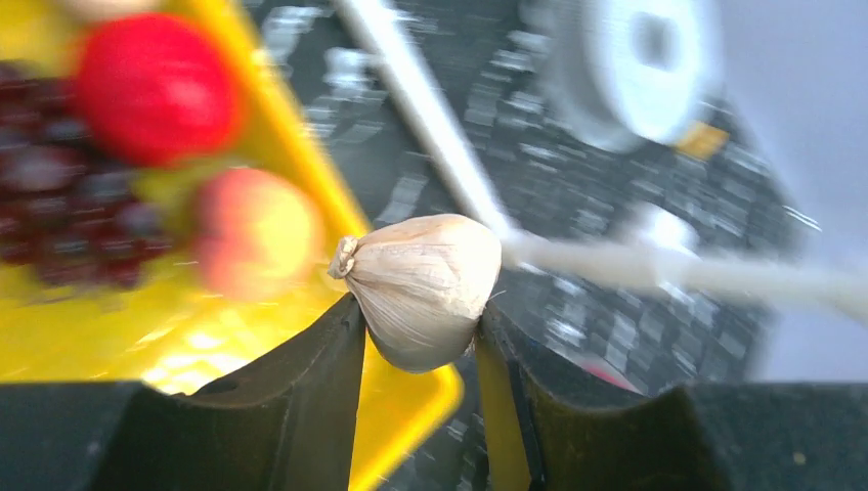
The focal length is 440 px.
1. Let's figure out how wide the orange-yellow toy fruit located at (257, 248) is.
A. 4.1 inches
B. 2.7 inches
B. 2.7 inches
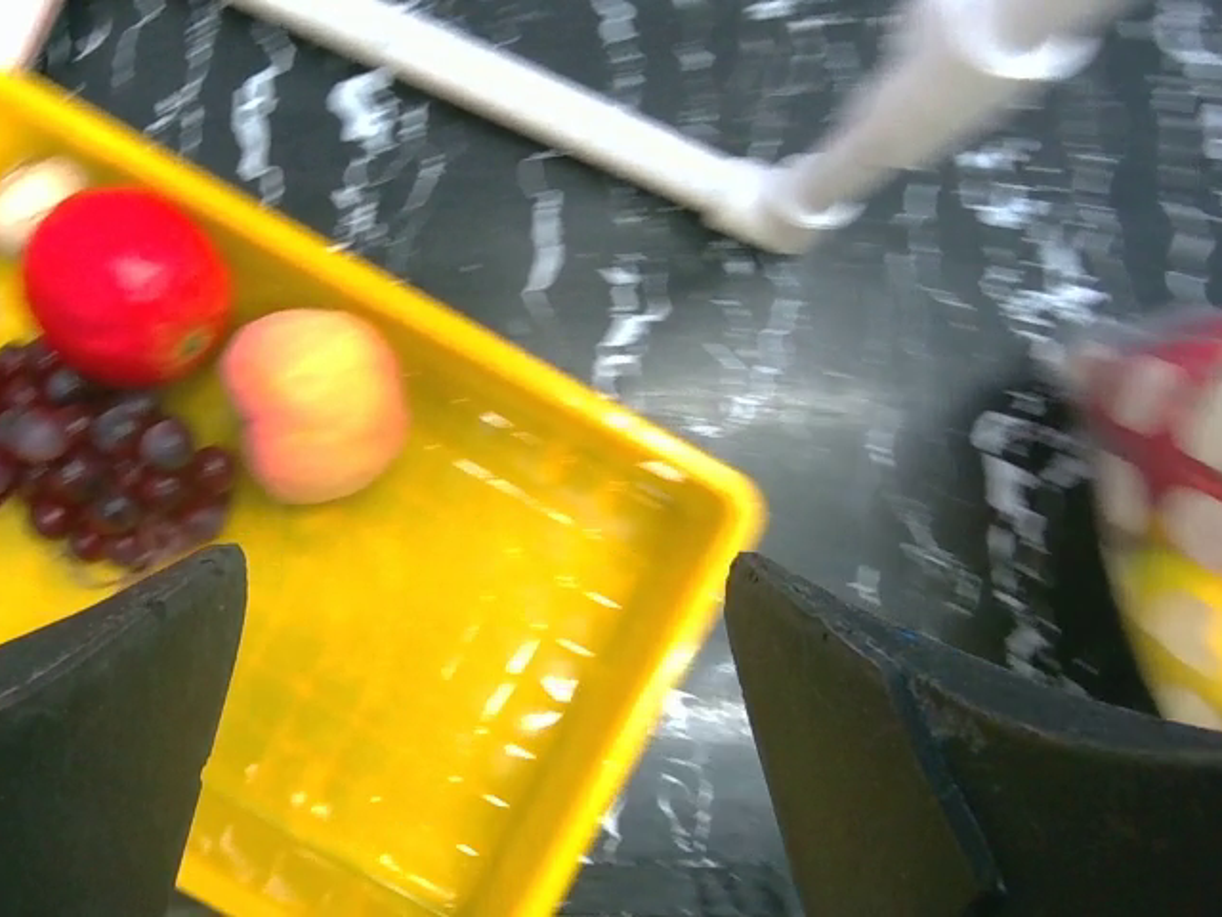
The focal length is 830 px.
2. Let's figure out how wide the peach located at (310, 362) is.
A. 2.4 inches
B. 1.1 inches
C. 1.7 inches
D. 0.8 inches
A. 2.4 inches
